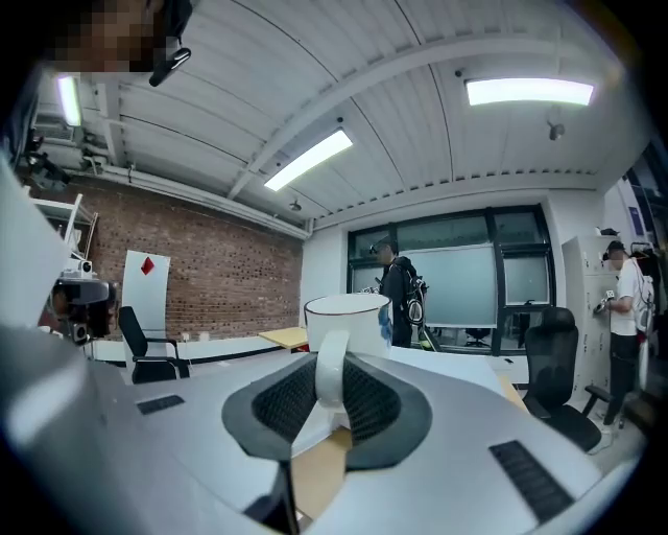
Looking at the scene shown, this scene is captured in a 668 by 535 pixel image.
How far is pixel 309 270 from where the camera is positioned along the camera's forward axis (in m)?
3.543

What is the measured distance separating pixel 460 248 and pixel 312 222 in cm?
289.3

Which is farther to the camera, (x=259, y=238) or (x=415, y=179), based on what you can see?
(x=259, y=238)

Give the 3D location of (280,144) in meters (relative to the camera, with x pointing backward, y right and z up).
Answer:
(-1.306, -0.512, 1.360)

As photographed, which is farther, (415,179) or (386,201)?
(386,201)

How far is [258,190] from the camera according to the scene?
92.63 inches

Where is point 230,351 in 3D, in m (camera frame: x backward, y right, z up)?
(-2.297, -1.701, -1.255)

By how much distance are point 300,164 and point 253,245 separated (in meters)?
1.853

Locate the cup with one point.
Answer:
[351, 315]

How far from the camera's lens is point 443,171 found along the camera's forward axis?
165.7 cm

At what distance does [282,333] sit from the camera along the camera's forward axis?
181.8 cm

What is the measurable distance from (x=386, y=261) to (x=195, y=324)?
276.9 centimetres

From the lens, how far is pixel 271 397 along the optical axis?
64 mm

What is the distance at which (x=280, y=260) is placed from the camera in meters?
3.234

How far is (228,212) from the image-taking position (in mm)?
2311

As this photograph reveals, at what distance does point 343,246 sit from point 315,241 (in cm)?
72.1

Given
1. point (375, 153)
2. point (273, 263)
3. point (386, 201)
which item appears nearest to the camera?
point (375, 153)

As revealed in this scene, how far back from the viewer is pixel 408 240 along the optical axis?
8.760 ft
